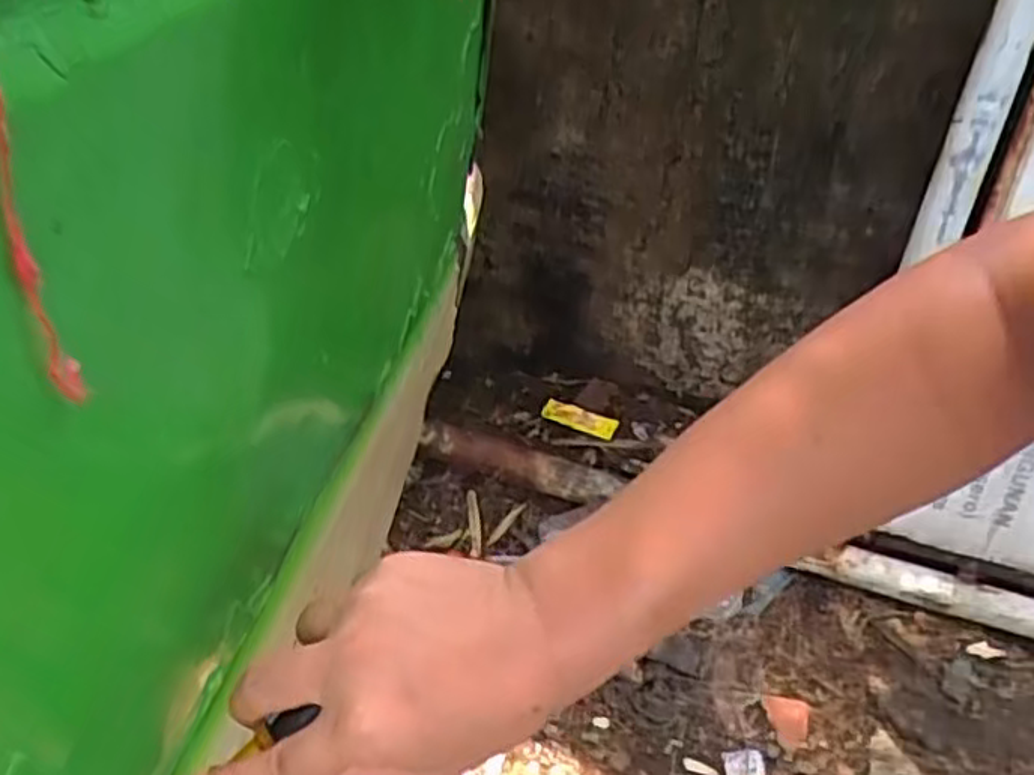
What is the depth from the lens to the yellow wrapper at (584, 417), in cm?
155.2
